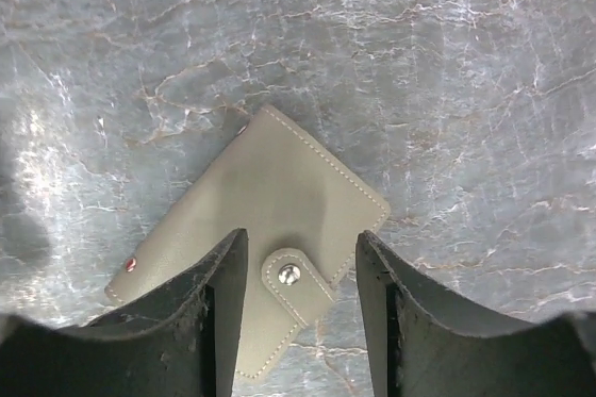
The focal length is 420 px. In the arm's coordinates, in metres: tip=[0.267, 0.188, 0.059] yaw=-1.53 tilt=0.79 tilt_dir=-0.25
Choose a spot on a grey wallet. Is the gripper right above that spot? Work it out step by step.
Grey wallet: pixel (277, 185)
Going straight down, the gripper lands at: (277, 221)
Error right in the image ≈ 0.000 m
Error up in the image ≈ 0.015 m
Image right, in the arm's axes = (cos(yaw), sin(yaw)) = (cos(-1.53), sin(-1.53)) = (0.041, -0.999)
Image up, in the arm's axes = (-sin(yaw), cos(yaw)) = (0.999, 0.041)
Move = error right × image right + error up × image up = 0.000 × (0.041, -0.999) + 0.015 × (0.999, 0.041) = (0.015, 0.001) m
Goal = tip + move = (0.267, 0.188) + (0.015, 0.001) = (0.282, 0.189) m
Length of the move = √(0.015² + 0.001²) = 0.015 m
Lined up (within 0.02 m)? 0.015 < 0.02, so yes
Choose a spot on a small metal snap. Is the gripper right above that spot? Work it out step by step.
Small metal snap: pixel (288, 275)
Going straight down, the gripper lands at: (277, 221)
Error right in the image ≈ 0.002 m
Error up in the image ≈ -0.023 m
Image right, in the arm's axes = (cos(yaw), sin(yaw)) = (cos(-1.53), sin(-1.53)) = (0.041, -0.999)
Image up, in the arm's axes = (-sin(yaw), cos(yaw)) = (0.999, 0.041)
Move = error right × image right + error up × image up = 0.002 × (0.041, -0.999) + (-0.023) × (0.999, 0.041) = (-0.023, -0.003) m
Goal = tip + move = (0.267, 0.188) + (-0.023, -0.003) = (0.244, 0.185) m
Length of the move = √((-0.023)² + (-0.003)²) = 0.023 m
Lined up (within 0.02 m)? 0.023 ≥ 0.02, so no
